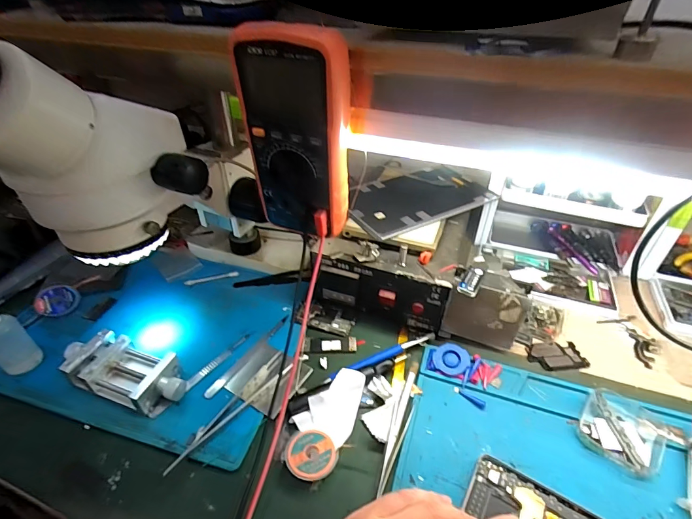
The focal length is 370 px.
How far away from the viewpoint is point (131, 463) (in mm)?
335

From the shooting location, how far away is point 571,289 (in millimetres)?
507

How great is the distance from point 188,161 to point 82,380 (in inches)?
9.72

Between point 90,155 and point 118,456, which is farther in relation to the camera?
point 118,456

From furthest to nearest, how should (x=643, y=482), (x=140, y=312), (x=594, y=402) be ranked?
1. (x=140, y=312)
2. (x=594, y=402)
3. (x=643, y=482)

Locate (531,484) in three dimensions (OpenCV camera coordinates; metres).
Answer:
(0.157, 0.190, 0.313)

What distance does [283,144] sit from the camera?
31.5cm

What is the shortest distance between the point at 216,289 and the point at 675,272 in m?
0.64

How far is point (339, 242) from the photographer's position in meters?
0.45

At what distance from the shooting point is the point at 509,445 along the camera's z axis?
0.34 meters

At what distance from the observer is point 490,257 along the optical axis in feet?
1.83

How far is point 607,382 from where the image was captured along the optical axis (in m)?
0.40

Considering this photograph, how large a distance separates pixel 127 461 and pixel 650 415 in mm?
495

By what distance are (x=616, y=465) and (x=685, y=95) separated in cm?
30.2

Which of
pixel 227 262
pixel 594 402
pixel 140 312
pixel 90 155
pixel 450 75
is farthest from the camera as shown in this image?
pixel 227 262

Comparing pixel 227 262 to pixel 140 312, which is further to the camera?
pixel 227 262

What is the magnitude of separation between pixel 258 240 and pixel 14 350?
302 mm

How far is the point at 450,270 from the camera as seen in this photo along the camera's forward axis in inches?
16.09

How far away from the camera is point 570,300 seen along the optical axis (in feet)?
1.60

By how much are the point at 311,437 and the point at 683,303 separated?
0.52 meters

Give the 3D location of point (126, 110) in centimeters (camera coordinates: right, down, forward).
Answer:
(-16.1, -10.9, 27.1)

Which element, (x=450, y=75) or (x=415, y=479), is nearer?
(x=450, y=75)

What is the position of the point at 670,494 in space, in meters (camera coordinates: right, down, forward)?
(0.273, 0.198, 0.312)
